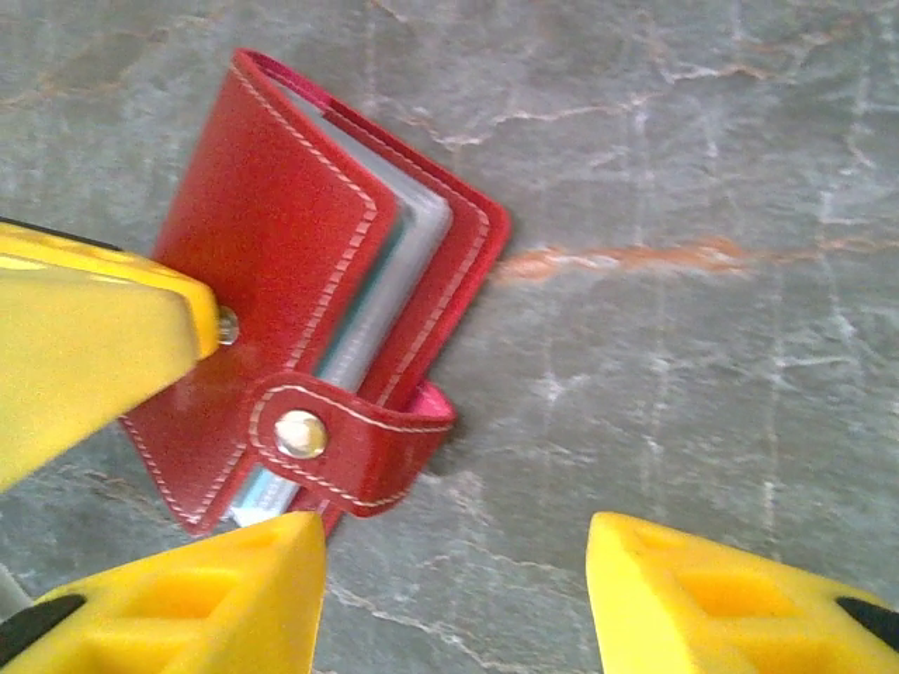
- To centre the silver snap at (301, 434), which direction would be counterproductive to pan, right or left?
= right
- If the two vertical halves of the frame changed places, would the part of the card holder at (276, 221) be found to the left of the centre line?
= no
